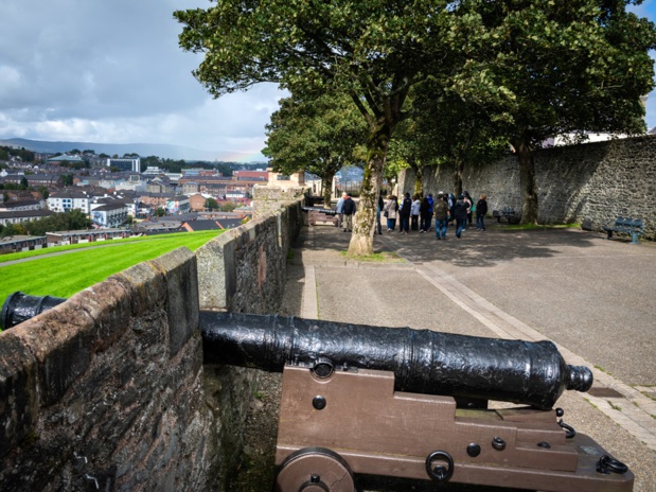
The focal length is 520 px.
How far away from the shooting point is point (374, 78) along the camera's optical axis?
41.8 ft

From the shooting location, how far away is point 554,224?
2263 centimetres

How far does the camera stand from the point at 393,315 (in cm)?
789

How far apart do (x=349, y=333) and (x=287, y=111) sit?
47.2ft

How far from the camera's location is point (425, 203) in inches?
806

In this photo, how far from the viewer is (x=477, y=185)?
3139 cm

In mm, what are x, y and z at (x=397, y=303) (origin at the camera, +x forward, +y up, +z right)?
(8701, -960, 1161)

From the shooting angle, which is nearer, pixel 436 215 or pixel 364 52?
pixel 364 52

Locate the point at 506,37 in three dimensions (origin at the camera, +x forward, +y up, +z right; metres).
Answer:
(10.96, 4.35, 3.72)

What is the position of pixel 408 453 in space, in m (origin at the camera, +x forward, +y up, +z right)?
(3.02, -1.19, 0.46)

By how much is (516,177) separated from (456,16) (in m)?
17.8

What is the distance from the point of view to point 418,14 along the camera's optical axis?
1025 cm

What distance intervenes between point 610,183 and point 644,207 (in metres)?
2.12

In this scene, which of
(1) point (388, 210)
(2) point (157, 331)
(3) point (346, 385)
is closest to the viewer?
(2) point (157, 331)

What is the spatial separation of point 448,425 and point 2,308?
2518 mm

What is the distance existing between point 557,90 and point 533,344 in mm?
14348

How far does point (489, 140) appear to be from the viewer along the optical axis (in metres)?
27.2

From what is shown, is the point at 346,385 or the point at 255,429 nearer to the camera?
the point at 346,385

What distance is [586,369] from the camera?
11.0 ft

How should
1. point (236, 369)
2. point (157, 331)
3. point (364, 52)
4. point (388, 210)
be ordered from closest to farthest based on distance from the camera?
point (157, 331) < point (236, 369) < point (364, 52) < point (388, 210)

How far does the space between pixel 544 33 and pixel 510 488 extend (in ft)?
33.6

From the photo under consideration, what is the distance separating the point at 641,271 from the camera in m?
11.5

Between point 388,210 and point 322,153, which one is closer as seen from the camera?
point 388,210
